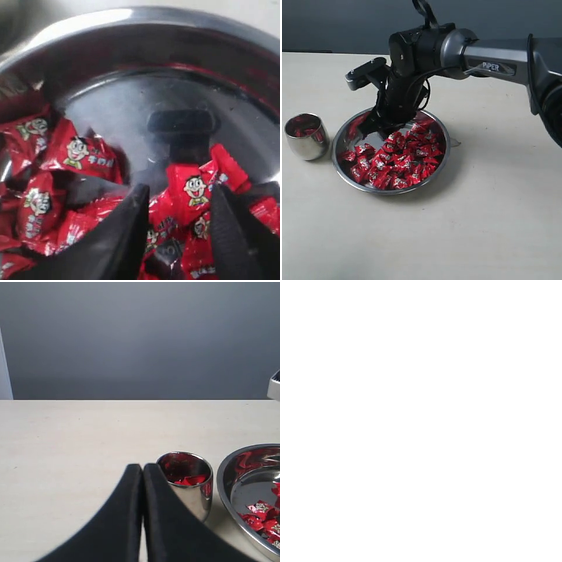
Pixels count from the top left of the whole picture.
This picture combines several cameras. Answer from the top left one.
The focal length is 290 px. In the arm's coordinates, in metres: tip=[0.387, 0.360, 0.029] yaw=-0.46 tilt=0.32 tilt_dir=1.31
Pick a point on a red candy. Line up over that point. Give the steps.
Red candy: pixel (193, 186)
Where the gripper would land: (184, 188)
Offset right in the image: about 0.005 m
Offset up in the image: about 0.001 m
Image right, in the arm's axes = (cos(yaw), sin(yaw)) = (cos(-0.46), sin(-0.46)) = (0.896, -0.444)
Image up, in the arm's axes = (-sin(yaw), cos(yaw)) = (0.444, 0.896)
Move = offset right * image right + offset up * image up = 0.005 * (0.896, -0.444) + 0.001 * (0.444, 0.896) = (0.005, -0.001) m
New position = tip + move = (0.387, 0.360) + (0.005, -0.001) = (0.392, 0.359) m
Distance to move = sqrt(0.005^2 + (-0.001)^2) = 0.005 m
Lined up already (within 0.02 m)? 0.005 < 0.02, so yes
